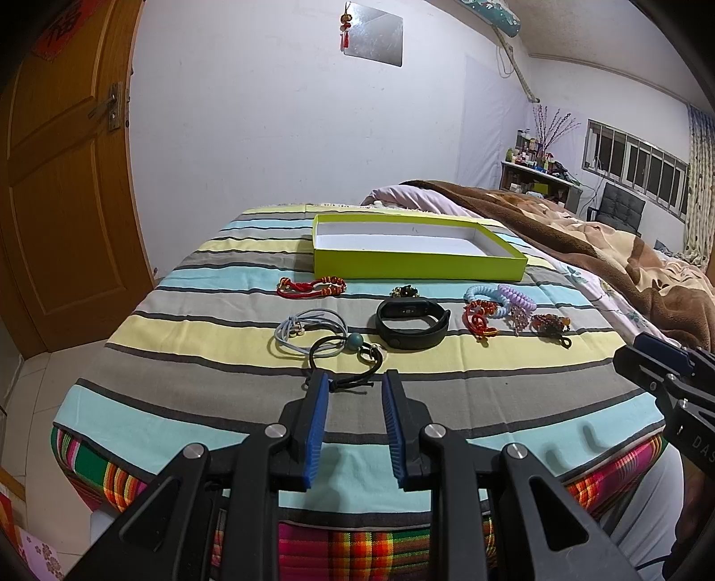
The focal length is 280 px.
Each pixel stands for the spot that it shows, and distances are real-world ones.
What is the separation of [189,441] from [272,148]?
134.0 centimetres

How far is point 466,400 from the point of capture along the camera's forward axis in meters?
0.169

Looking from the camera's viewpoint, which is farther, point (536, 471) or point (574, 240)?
point (574, 240)

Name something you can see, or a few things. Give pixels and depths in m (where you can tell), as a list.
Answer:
- red knot charm (479,317): 0.235 m
- lime-green box (418,264): 0.295 m
- dark beaded clip (552,326): 0.229 m
- black wristband (411,322): 0.242 m
- wooden door (58,200)
- teal bead (355,340): 0.208 m

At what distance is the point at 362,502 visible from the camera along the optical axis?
111 millimetres

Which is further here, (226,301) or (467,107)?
(467,107)

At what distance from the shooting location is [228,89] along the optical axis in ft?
2.777

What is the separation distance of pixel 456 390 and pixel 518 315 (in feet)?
0.452

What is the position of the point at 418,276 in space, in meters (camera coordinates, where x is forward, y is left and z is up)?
(0.305, -0.074, 0.035)

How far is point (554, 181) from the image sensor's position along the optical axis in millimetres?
1763

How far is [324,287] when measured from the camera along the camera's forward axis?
283mm

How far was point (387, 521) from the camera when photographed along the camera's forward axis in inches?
3.99

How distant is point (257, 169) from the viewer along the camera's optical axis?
1148mm

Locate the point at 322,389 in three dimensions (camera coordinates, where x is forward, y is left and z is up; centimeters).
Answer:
(10.4, 1.2, -3.2)

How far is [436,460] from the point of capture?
0.223 feet

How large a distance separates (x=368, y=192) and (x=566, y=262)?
1213 millimetres

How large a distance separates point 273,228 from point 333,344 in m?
0.300

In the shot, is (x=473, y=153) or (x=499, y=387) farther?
(x=473, y=153)
